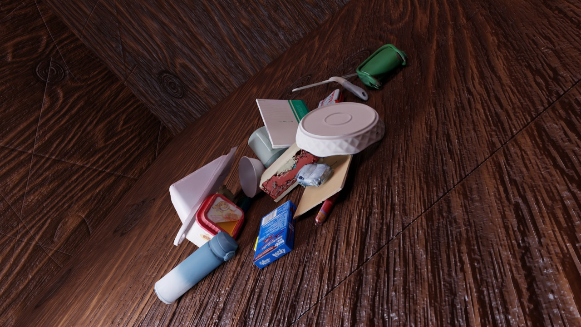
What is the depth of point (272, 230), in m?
0.876
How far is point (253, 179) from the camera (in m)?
1.148
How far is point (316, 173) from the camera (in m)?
0.918
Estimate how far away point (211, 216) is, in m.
1.024
